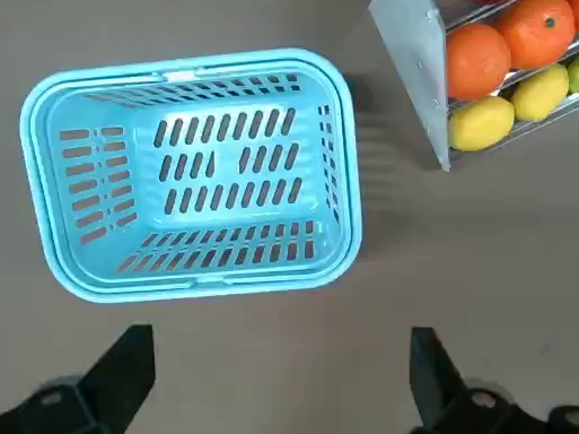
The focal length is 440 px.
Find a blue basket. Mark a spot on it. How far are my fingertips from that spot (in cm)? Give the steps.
Where the fingertips would meet: pixel (284, 333), depth ≈ 15.6 cm
Blue basket: pixel (199, 176), depth ≈ 60.4 cm
Forward = object depth − fingertip depth = 60.4 − 15.6 = 44.8 cm
Right of the fingertips ≈ -14.1 cm
Down from the fingertips ≈ -7.1 cm
Distance = √(forward² + right² + down²) = √(44.8² + (-14.1)² + (-7.1)²) = 47.5 cm
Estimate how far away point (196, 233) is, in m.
0.586
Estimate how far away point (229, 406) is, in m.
0.664
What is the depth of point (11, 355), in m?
0.656
